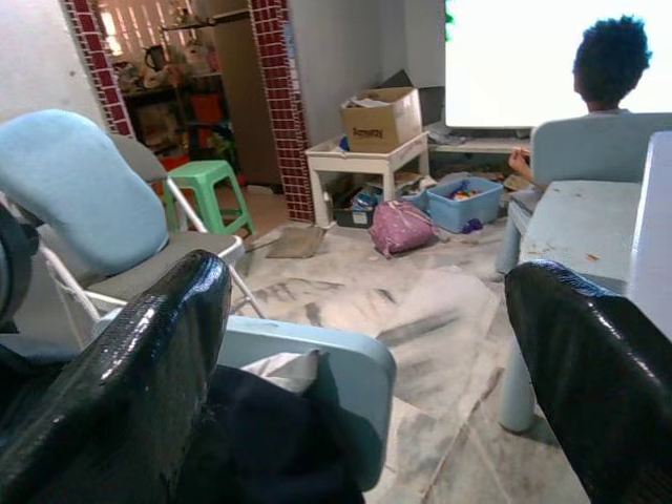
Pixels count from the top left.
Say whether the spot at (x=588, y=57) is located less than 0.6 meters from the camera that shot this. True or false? False
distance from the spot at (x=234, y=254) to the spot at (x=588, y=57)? 1.027 meters
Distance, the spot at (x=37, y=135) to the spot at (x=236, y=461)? 1.048 meters
